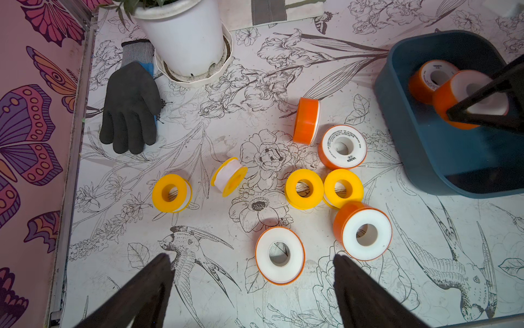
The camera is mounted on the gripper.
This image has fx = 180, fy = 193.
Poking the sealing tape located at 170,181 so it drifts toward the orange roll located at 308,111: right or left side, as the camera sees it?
left
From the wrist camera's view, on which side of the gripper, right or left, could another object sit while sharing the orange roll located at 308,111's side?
right
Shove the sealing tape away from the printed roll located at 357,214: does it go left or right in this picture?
left
